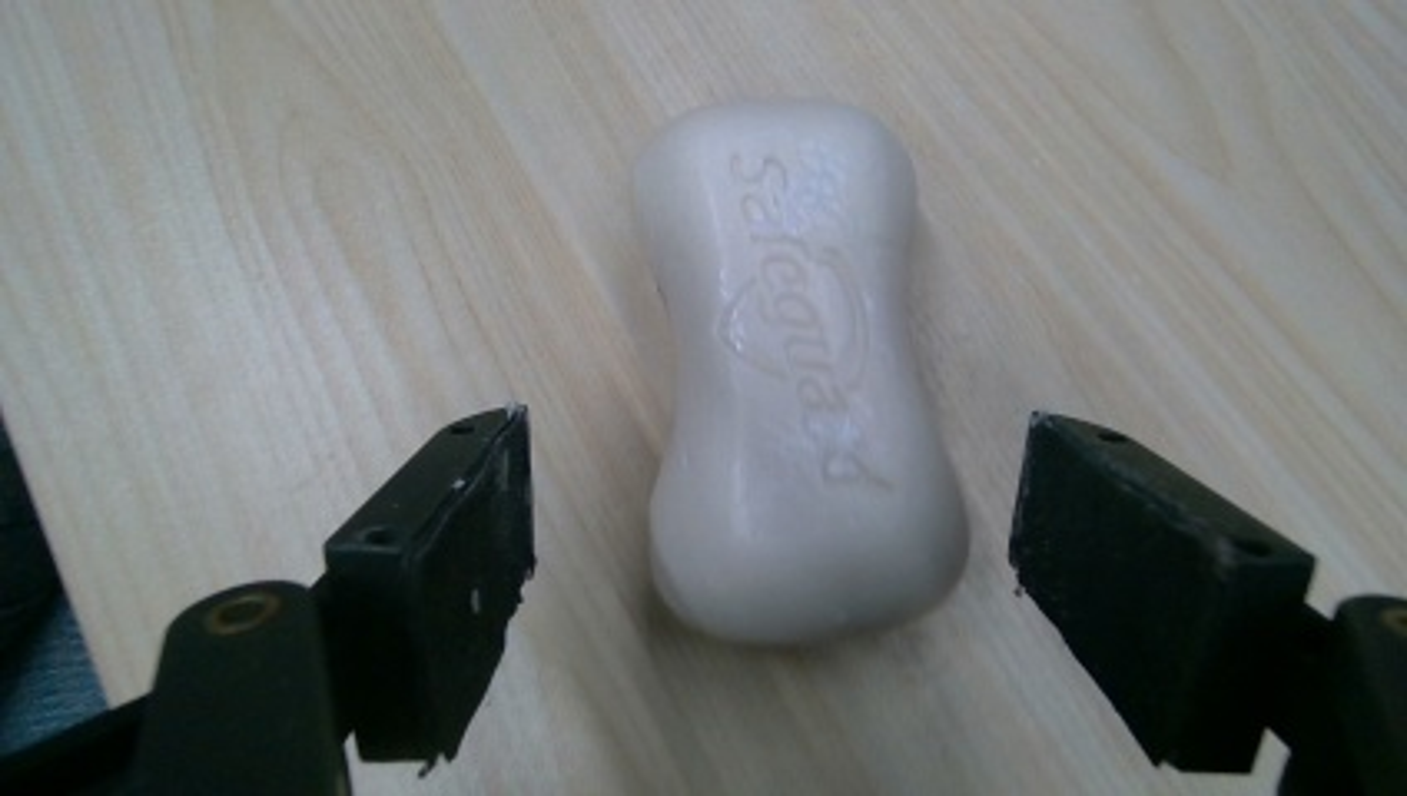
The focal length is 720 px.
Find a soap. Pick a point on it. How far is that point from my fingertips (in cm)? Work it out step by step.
Where the fingertips would meet: at (759, 439), depth ≈ 11.2 cm
Soap: at (794, 356), depth ≈ 11.1 cm
Forward = object depth − fingertip depth = 11.1 − 11.2 = -0.1 cm
Right of the fingertips ≈ 0.5 cm
Down from the fingertips ≈ -1.3 cm
Distance = √(forward² + right² + down²) = √((-0.1)² + 0.5² + (-1.3)²) = 1.4 cm
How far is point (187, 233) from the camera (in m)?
0.14
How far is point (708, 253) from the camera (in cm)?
11.6
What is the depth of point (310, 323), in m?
0.14
